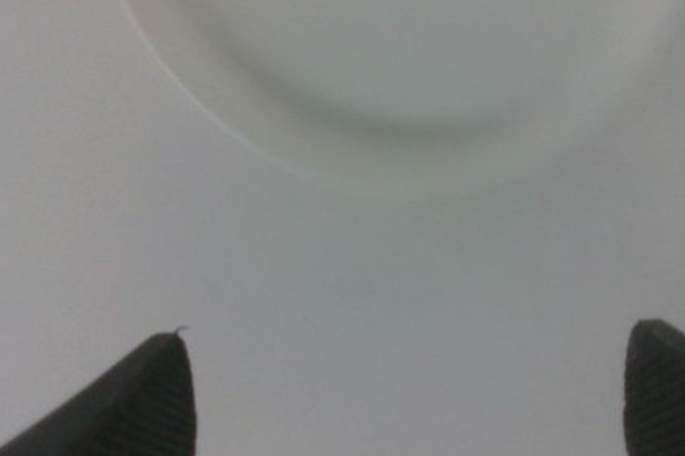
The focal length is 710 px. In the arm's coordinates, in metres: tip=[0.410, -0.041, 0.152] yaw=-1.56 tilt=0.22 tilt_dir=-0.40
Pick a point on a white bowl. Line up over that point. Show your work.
White bowl: pixel (402, 32)
Spot straight below the gripper: (364, 222)
Offset right in the image ≈ 0.016 m
Offset up in the image ≈ 0.067 m
Image right, in the arm's axes = (cos(yaw), sin(yaw)) = (cos(-1.56), sin(-1.56)) = (0.011, -1.000)
Image up, in the arm's axes = (-sin(yaw), cos(yaw)) = (1.000, 0.011)
Move = offset right * image right + offset up * image up = 0.016 * (0.011, -1.000) + 0.067 * (1.000, 0.011) = (0.067, -0.015) m
Goal = tip + move = (0.410, -0.041) + (0.067, -0.015) = (0.477, -0.056) m
Length of the move = sqrt(0.067^2 + (-0.015)^2) = 0.069 m
Already lined up (within 0.02 m)? 0.069 >= 0.02, so no
